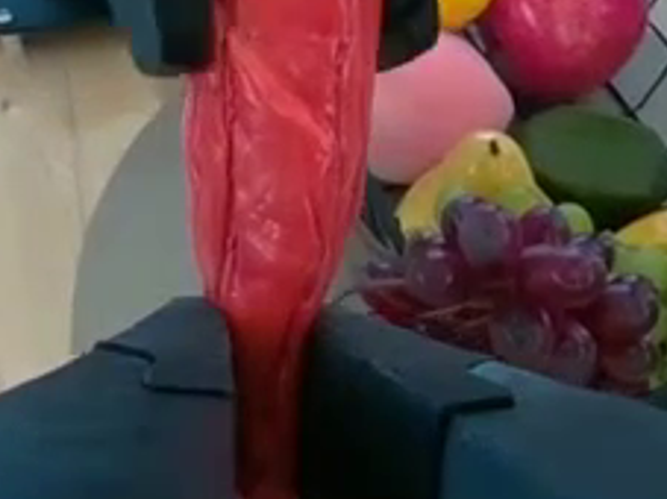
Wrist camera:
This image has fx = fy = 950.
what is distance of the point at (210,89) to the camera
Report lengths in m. 0.105 m
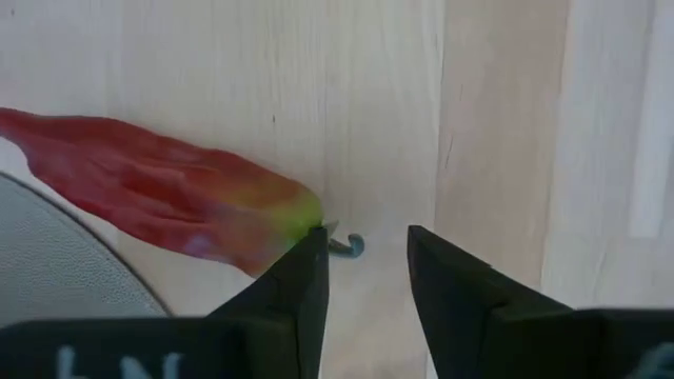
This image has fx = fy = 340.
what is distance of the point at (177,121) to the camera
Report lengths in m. 0.145 m
